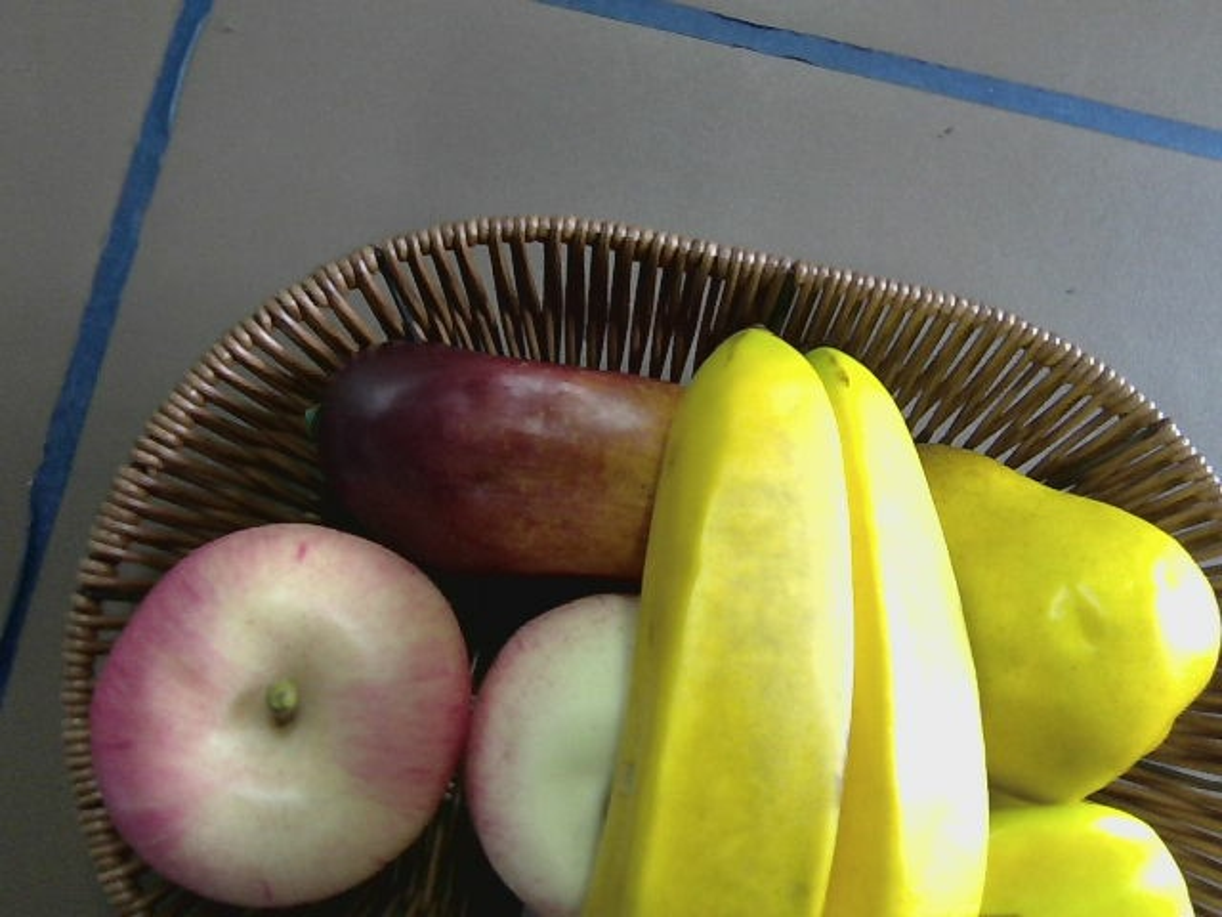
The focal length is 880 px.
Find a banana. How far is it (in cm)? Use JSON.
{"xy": [722, 803], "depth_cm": 15.2}
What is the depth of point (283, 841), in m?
0.17
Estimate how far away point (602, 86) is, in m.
0.28
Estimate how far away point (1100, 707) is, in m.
0.19
